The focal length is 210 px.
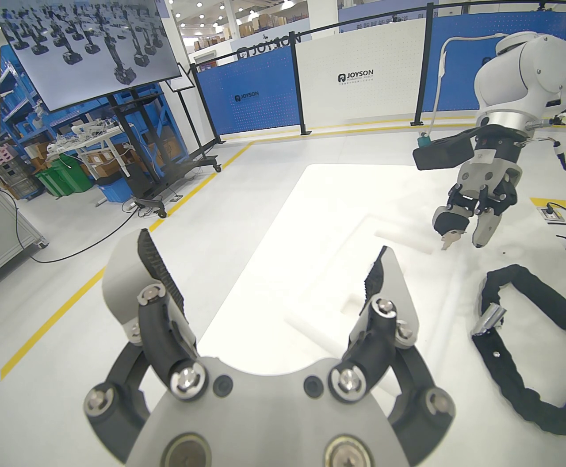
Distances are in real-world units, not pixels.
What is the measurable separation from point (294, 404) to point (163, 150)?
2709 mm

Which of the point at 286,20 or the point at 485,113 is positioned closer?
the point at 485,113

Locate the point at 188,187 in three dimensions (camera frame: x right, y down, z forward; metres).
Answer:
(-0.926, -0.569, 2.392)

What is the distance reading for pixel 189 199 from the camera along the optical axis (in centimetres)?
213.4

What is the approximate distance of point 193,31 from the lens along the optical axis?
3.30 metres

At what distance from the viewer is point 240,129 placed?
11.067ft

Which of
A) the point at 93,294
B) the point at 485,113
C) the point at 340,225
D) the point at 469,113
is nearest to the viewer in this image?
the point at 485,113

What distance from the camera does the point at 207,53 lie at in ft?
10.41

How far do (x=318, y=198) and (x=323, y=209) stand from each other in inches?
2.13

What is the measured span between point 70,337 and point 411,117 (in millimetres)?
3746

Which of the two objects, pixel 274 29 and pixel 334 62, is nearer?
pixel 334 62

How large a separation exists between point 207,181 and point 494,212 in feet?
8.08

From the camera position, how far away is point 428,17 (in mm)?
1782

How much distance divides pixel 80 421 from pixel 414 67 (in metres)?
3.74

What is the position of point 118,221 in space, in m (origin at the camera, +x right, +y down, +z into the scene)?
(-1.524, -0.156, 2.076)

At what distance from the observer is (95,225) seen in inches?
83.63

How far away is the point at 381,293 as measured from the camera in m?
0.09

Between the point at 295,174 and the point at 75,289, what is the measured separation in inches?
79.33

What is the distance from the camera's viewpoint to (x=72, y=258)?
171.8 cm

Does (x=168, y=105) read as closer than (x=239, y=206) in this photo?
No

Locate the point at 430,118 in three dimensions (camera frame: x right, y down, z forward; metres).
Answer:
(1.934, -1.430, 2.425)

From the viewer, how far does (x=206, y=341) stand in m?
0.33

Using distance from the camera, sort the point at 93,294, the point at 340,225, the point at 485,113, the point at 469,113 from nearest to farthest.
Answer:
the point at 485,113 < the point at 340,225 < the point at 93,294 < the point at 469,113
